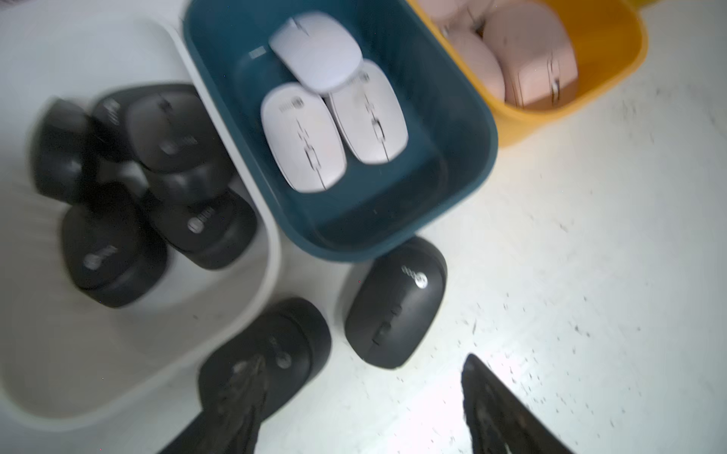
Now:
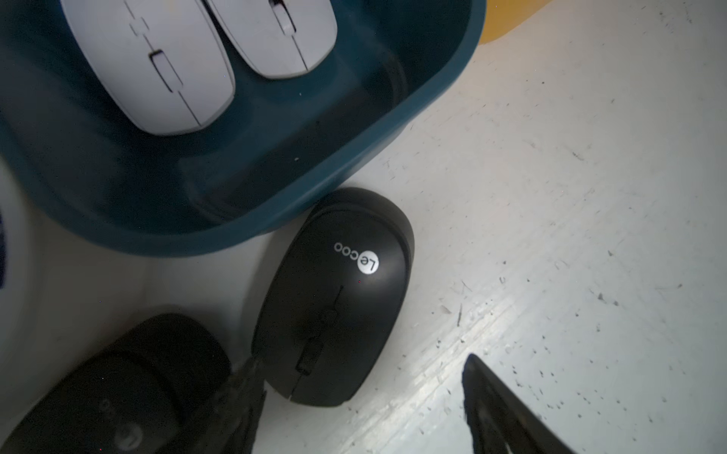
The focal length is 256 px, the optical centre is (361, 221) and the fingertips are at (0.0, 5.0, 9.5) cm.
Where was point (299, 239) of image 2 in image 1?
[380, 262]
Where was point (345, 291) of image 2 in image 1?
[407, 296]
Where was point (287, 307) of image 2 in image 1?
[371, 301]
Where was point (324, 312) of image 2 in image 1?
[393, 307]
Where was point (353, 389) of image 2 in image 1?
[402, 361]
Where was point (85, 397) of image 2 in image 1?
[261, 333]
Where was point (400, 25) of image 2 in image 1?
[445, 139]
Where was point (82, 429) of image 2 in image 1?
[260, 352]
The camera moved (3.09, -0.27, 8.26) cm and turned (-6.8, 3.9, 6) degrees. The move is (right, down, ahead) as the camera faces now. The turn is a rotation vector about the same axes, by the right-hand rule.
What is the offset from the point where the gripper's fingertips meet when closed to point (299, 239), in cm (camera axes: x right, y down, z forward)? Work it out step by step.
Same point in image 1: (380, 262)
Lens distortion: small
With the camera's turn undone = (380, 262) rotated by (6.8, -3.9, -6) degrees = (365, 230)
Parallax in x = 365 - 299 = 66 px
Pixels from centre = 365 - 361 = 4 px
Depth = (focal length * move right - pixels from centre * move ahead) / parallax = (256 * 3.09 - 4 * 8.26) / 66 = (791.04 - 33.04) / 66 = 758 / 66 = 11.5 cm
Right of the camera = (x - centre x) * depth / focal length = (299 - 361) * 11.5 / 256 = -2.8 cm
Down from the camera = (y - centre y) * depth / focal length = (239 - 221) * 11.5 / 256 = 0.8 cm
From the fingertips = (right, down, depth) - fingertips = (-2.8, 0.8, 11.5) - (0.0, 5.0, 9.5) = (-2.8, -4.2, 2.0) cm
Between the fingers? no
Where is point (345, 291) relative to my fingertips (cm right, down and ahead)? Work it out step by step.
Same point in image 1: (407, 296)
Lens distortion: small
With the camera's turn undone = (407, 296) rotated by (6.8, -3.9, -6) degrees = (394, 259)
Parallax in x = 394 - 345 = 49 px
Pixels from centre = 394 - 361 = 33 px
Depth = (focal length * move right - pixels from centre * move ahead) / parallax = (256 * 3.09 - 33 * 8.26) / 49 = (791.04 - 272.58) / 49 = 518.46 / 49 = 10.6 cm
Right of the camera ≈ -0.6 cm
Down from the camera ≈ 2.7 cm
From the fingertips = (right, down, depth) - fingertips = (-0.6, 2.7, 10.6) - (0.0, 5.0, 9.5) = (-0.6, -2.3, 1.1) cm
Between the fingers? no
